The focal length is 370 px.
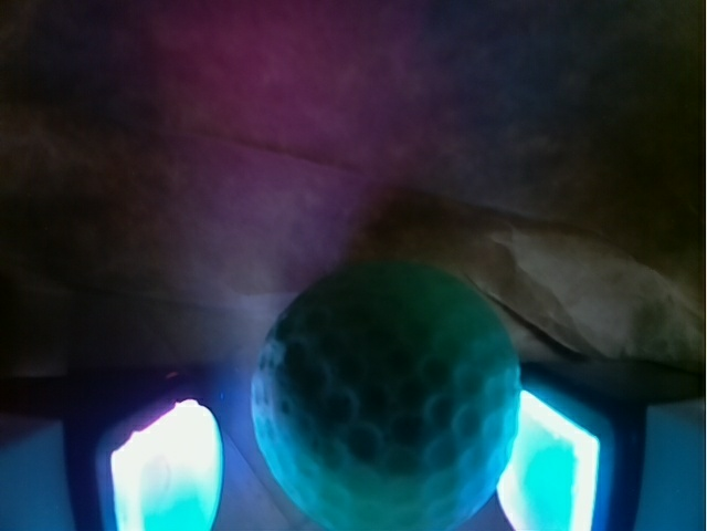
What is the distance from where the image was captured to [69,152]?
5.6cm

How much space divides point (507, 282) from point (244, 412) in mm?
54

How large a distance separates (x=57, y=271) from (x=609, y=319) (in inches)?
3.99

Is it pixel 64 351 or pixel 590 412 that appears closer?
pixel 590 412

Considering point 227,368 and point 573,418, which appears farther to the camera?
point 227,368

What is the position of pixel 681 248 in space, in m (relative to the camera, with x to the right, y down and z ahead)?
(0.053, -0.003, 0.052)

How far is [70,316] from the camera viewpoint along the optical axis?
6.8 cm

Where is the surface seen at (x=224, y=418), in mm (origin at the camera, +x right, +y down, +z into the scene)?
(-21, 28, 67)

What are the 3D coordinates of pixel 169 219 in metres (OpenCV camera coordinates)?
(-0.029, -0.009, 0.063)

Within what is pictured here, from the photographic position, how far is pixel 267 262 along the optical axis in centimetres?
6.7

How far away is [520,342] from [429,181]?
3.8 centimetres

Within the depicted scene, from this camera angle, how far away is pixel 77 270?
0.067m

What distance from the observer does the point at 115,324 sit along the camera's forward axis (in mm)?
69

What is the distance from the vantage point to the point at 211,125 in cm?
5.4

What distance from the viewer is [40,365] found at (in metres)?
0.068

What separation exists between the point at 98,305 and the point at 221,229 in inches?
1.17

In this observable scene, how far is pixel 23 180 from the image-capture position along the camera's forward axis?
5.6 cm

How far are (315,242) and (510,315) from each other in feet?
0.132

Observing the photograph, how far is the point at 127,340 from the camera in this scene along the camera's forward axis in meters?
0.068
